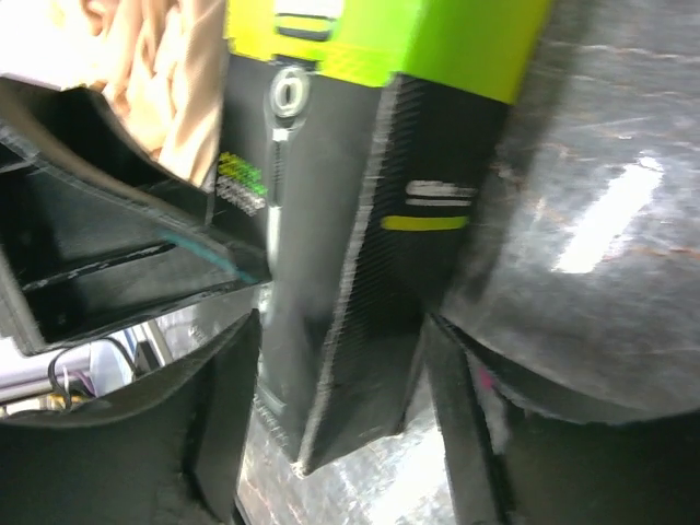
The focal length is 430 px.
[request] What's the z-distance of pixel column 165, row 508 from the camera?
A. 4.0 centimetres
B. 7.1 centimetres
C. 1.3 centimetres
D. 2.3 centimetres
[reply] B. 7.1 centimetres
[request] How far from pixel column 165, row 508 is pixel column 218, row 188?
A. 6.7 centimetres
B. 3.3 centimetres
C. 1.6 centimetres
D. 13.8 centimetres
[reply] D. 13.8 centimetres
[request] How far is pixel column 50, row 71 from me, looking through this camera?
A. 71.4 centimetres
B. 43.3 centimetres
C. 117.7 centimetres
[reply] B. 43.3 centimetres
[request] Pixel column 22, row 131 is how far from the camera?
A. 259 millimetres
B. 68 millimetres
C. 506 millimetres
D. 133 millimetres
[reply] D. 133 millimetres
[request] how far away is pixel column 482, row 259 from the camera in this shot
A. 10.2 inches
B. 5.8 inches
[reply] B. 5.8 inches
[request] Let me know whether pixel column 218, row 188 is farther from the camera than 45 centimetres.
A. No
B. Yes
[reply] A. No
